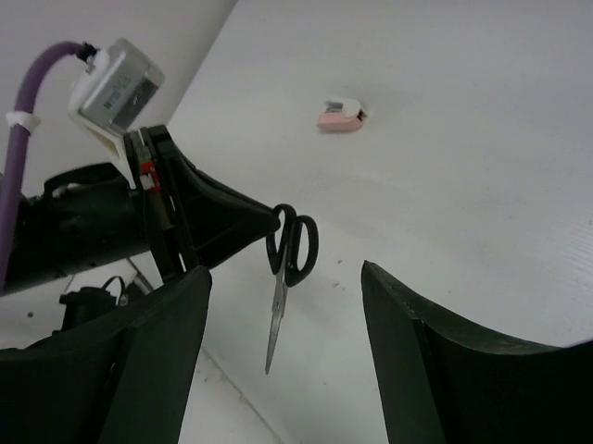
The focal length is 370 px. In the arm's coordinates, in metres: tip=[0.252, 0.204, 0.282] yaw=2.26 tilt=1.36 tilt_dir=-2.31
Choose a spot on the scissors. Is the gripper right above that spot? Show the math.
Scissors: at (283, 254)
Where the gripper would land: (445, 342)
Error right in the picture ≈ -0.078 m
Error up in the picture ≈ 0.058 m
Picture right, in the arm's axes = (cos(yaw), sin(yaw)) = (cos(2.26), sin(2.26)) = (-0.636, 0.772)
Picture up, in the arm's axes = (-sin(yaw), cos(yaw)) = (-0.772, -0.636)
Move = error right * picture right + error up * picture up = -0.078 * (-0.636, 0.772) + 0.058 * (-0.772, -0.636) = (0.005, -0.097) m
Goal = tip + move = (0.252, 0.204) + (0.005, -0.097) = (0.257, 0.107) m
Length of the move = sqrt(0.005^2 + (-0.097)^2) = 0.097 m
Lined up (within 0.02 m)? 0.097 >= 0.02, so no
